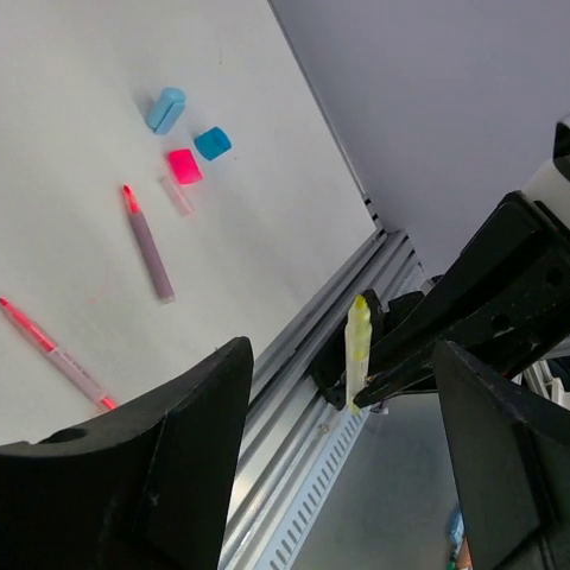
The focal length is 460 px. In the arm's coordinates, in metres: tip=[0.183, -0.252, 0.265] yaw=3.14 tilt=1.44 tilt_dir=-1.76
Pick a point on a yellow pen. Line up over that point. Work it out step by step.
Yellow pen: pixel (359, 315)
Where the gripper would land: (6, 428)
Error right in the picture ~ 0.025 m
Error up in the picture ~ 0.024 m
Picture right, in the arm's axes = (cos(yaw), sin(yaw)) = (cos(3.14), sin(3.14)) = (-1.000, 0.002)
Picture up, in the arm's axes = (-sin(yaw), cos(yaw)) = (-0.002, -1.000)
Move = error right * picture right + error up * picture up = 0.025 * (-1.000, 0.002) + 0.024 * (-0.002, -1.000) = (-0.025, -0.024) m
Target = tip + move = (0.183, -0.252) + (-0.025, -0.024) = (0.158, -0.276) m
Distance to move = sqrt((-0.025)**2 + (-0.024)**2) = 0.035 m
Already lined up (within 0.02 m)? 0.035 >= 0.02, so no
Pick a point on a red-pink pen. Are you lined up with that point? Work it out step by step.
Red-pink pen: pixel (26, 327)
Where the gripper would land: (6, 428)
Error right in the picture ~ -0.010 m, after correcting for the viewing angle (in raw pixels, the point is right of the landing spot)
Error up in the picture ~ 0.063 m
Picture right, in the arm's axes = (cos(yaw), sin(yaw)) = (cos(3.14), sin(3.14)) = (-1.000, 0.002)
Picture up, in the arm's axes = (-sin(yaw), cos(yaw)) = (-0.002, -1.000)
Move = error right * picture right + error up * picture up = -0.010 * (-1.000, 0.002) + 0.063 * (-0.002, -1.000) = (0.010, -0.063) m
Target = tip + move = (0.183, -0.252) + (0.010, -0.063) = (0.193, -0.315) m
Distance to move = sqrt(0.010**2 + (-0.063)**2) = 0.064 m
Lined up (within 0.02 m)? 0.064 >= 0.02, so no
